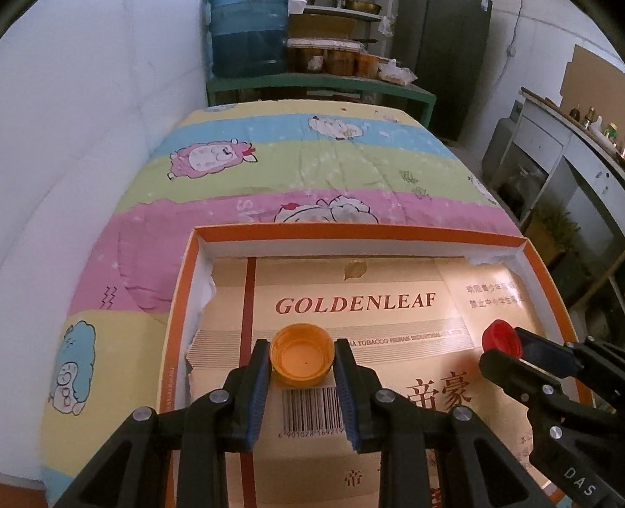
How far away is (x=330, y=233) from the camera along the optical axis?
0.177m

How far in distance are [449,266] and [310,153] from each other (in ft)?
0.696

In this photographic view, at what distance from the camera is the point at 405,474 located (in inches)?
1.63

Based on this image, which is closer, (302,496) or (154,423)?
(154,423)

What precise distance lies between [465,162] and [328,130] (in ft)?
5.808

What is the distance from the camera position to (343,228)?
0.175 metres

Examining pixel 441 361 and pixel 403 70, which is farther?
pixel 403 70

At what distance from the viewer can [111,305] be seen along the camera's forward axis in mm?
150

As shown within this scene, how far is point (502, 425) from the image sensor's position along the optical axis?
0.108m

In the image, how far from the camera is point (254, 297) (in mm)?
164

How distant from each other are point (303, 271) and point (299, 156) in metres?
0.179

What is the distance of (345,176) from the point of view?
277mm

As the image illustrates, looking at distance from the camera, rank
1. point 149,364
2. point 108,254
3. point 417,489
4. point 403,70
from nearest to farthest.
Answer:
point 417,489 < point 149,364 < point 108,254 < point 403,70

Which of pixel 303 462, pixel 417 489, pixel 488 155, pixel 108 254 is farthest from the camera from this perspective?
pixel 488 155

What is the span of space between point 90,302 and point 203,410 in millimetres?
167

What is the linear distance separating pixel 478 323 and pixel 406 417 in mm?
138

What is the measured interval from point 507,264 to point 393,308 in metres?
0.149

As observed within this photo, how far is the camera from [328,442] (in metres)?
0.105

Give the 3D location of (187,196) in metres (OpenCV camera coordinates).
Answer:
(-0.126, -0.061, 0.240)

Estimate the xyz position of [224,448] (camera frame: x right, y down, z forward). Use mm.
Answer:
(-26, 58, 59)

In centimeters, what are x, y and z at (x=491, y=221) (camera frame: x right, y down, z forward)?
(21.8, -4.5, 26.0)

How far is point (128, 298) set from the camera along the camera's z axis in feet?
0.511

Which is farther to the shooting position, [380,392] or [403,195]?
[403,195]
